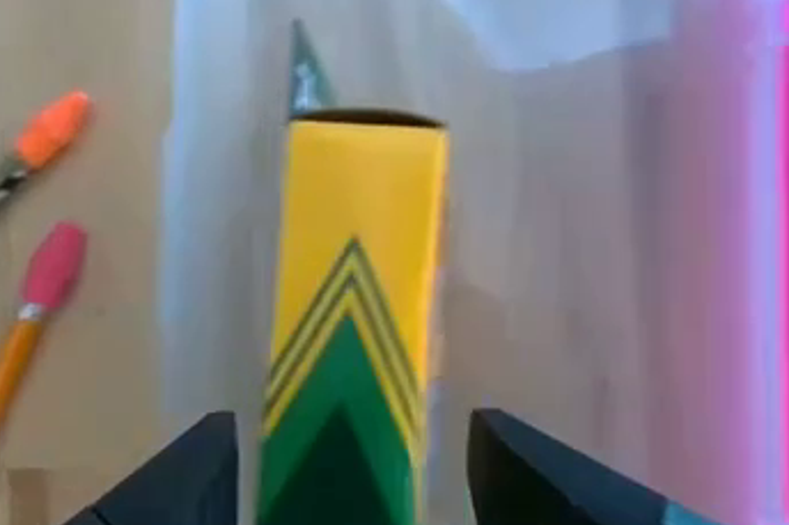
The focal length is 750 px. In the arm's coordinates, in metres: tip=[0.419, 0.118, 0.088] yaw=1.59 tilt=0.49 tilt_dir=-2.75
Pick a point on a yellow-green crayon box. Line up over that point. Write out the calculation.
Yellow-green crayon box: at (342, 461)
Where the gripper would land: (365, 440)
Offset right in the picture: about -0.003 m
Offset up in the picture: about -0.003 m
Picture right, in the arm's axes = (cos(yaw), sin(yaw)) = (cos(1.59), sin(1.59)) = (-0.019, 1.000)
Picture up, in the arm's axes = (-sin(yaw), cos(yaw)) = (-1.000, -0.019)
Move = offset right * picture right + offset up * picture up = -0.003 * (-0.019, 1.000) + (-0.003) * (-1.000, -0.019) = (0.003, -0.003) m
New position = tip + move = (0.419, 0.118) + (0.003, -0.003) = (0.422, 0.115) m
Length of the move = sqrt(0.003^2 + (-0.003)^2) = 0.004 m
Lined up before the move (within 0.02 m)? 0.004 < 0.02, so yes
